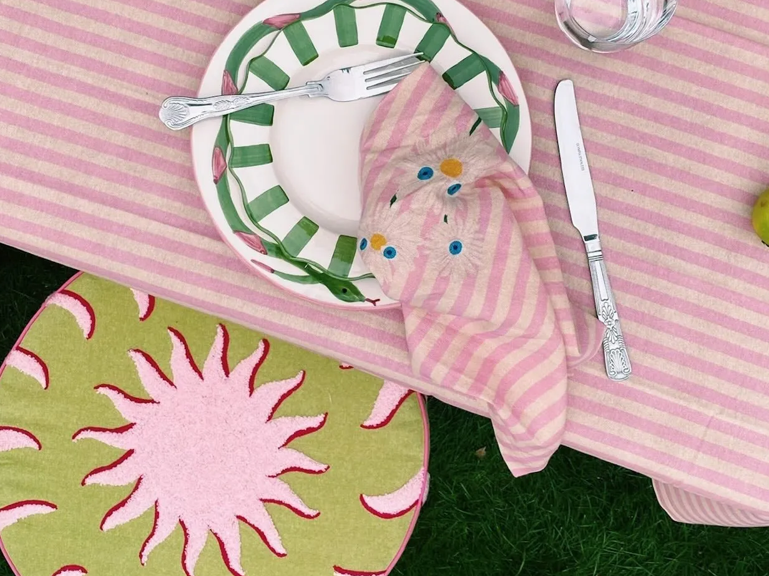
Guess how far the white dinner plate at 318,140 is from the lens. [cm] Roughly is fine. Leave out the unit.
94
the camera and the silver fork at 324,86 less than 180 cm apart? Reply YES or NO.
YES
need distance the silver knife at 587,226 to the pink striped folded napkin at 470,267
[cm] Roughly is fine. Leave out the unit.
13
